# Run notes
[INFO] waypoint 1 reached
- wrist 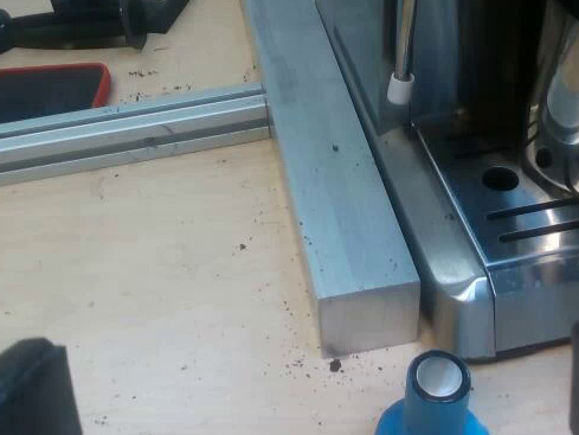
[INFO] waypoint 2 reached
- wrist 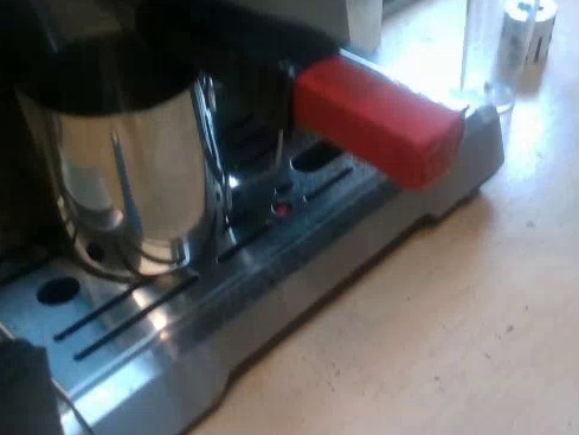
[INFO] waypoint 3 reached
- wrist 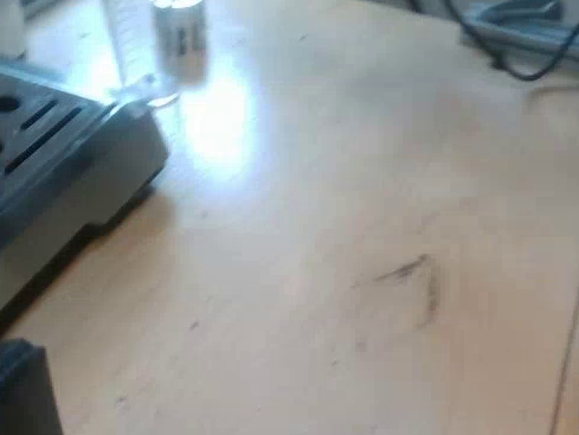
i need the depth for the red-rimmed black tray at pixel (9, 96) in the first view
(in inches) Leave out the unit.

21.2

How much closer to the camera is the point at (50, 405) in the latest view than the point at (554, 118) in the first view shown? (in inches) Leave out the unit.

8.9

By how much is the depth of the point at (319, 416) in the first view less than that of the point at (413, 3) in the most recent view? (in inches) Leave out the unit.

13.8

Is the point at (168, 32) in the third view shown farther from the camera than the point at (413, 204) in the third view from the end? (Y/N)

Y

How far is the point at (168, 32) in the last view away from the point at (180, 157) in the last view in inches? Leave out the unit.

3.3

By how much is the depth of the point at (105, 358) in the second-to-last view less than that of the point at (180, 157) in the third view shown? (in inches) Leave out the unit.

6.8

